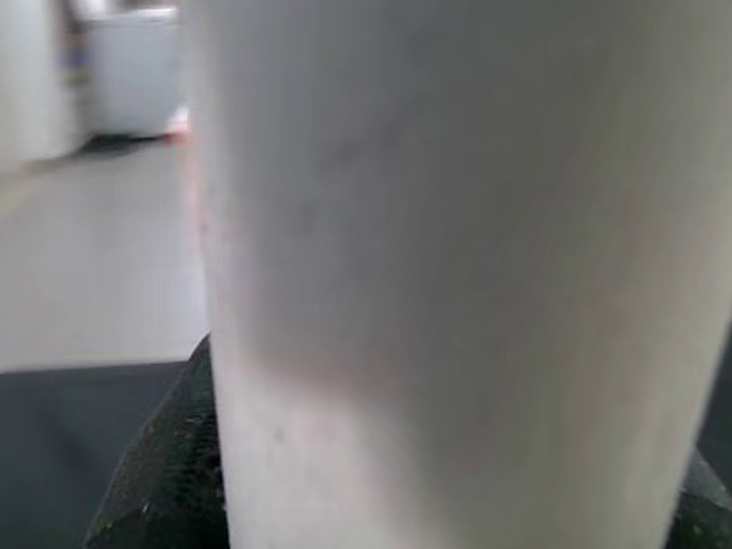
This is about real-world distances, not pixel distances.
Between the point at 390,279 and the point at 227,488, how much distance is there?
3.0 centimetres

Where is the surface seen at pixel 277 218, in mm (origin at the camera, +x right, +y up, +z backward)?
(-7, 5, -50)

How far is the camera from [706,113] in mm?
46

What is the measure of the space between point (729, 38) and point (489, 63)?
0.018 metres

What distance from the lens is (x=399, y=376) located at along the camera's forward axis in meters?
0.052

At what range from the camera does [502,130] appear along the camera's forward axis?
4.4 cm

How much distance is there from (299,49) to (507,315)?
26 mm

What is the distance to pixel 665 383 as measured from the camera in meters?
0.058

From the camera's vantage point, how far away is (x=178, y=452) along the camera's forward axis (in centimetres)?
6.3

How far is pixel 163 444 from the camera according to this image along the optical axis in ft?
0.209

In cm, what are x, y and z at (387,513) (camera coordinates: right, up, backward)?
(0.2, -2.2, -5.9)

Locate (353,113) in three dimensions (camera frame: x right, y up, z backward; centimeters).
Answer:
(-0.1, 1.2, -4.5)

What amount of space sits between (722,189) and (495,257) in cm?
1.9

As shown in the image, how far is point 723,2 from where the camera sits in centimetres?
4.3

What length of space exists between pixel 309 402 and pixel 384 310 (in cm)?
1.2

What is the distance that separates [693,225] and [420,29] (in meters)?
0.027

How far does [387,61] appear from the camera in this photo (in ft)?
0.140

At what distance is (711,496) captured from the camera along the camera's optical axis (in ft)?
0.226
